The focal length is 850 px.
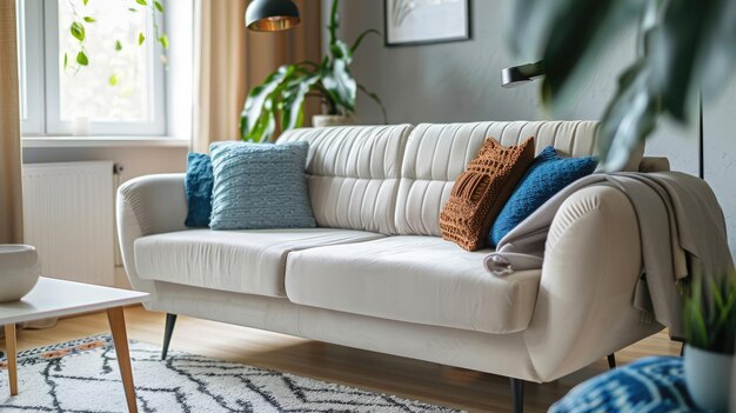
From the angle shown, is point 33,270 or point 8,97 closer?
point 33,270

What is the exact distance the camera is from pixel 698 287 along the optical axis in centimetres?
117

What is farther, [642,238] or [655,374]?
[642,238]

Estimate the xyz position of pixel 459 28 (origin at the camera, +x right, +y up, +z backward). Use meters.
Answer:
(0.47, 0.91, -4.38)

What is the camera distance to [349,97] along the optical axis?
418 centimetres

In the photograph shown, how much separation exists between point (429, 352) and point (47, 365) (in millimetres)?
1443

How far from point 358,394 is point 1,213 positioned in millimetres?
1758

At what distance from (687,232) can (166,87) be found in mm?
3005

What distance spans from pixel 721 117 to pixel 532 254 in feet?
5.43

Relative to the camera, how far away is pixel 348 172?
344cm

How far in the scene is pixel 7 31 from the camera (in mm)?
3447

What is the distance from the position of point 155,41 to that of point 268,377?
2.28 meters

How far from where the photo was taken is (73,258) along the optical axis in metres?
3.90

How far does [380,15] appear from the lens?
4.72 meters

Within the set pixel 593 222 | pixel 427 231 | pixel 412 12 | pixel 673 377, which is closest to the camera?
pixel 673 377

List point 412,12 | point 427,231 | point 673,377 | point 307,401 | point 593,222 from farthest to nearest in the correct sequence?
point 412,12, point 427,231, point 307,401, point 593,222, point 673,377

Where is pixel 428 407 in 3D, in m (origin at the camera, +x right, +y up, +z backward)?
(0.18, -0.59, -2.49)

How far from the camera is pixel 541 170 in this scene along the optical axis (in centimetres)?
259

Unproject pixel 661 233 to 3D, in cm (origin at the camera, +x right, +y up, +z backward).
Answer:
(80, -7, -232)

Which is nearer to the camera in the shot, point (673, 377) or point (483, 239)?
point (673, 377)

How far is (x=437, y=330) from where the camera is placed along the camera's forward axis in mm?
2426

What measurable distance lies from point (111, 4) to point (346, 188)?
1.76m

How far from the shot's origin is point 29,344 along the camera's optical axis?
3391 mm
